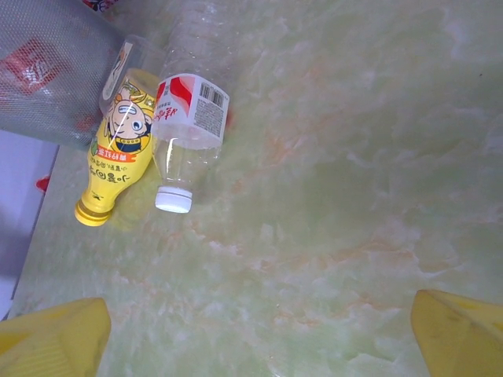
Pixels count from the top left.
Q1. Which side of the photo, bottom or top, should a crop start from so that the labelled bottle at column 192, row 97 disappears before the yellow bottle at column 119, row 155?
A: bottom B: top
A1. B

Q2. Is a right pan the correct fix for the white cap at column 171, row 199 being off-centre?
A: yes B: no
A2. B

Q3. From the camera's view, which side of the gripper, right or left, is opposite the side the white cap at column 171, row 199 is on?
A: right B: left
A3. A

Q4. Is the gripper's left side, from the camera's view, the side facing the yellow bottle at column 119, row 155?
A: no B: yes
A4. B

